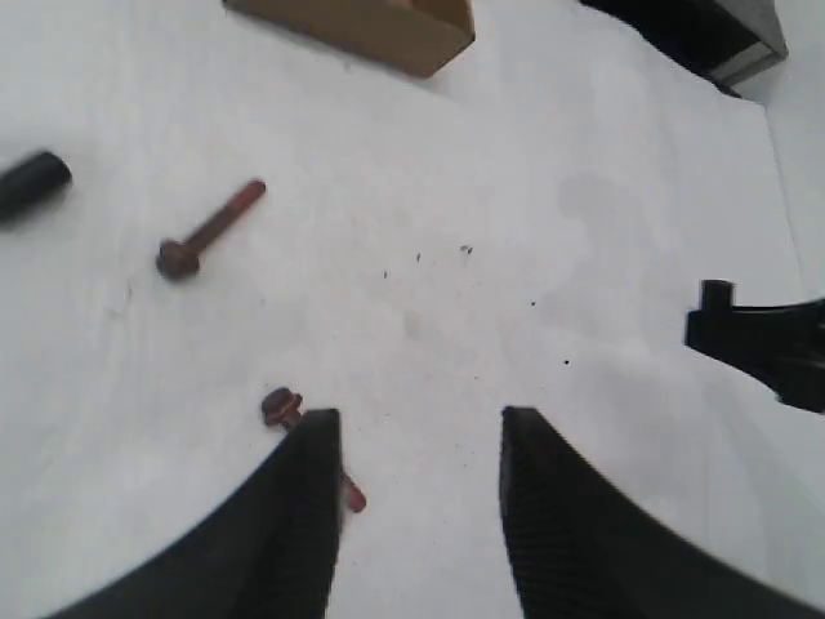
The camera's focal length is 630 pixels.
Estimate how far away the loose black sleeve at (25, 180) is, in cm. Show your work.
Actual span ≈ 1.9 cm
Opposite edges: (16, 164), (39, 206)
Span in the image = √((39 - 16)² + (206 - 164)²) = 48 px
Depth = focal length · actual span / span in the image = 630 · 1.9 / 48 = 24.9 cm
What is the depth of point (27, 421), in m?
0.234
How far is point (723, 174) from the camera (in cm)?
73.3
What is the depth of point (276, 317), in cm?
31.2
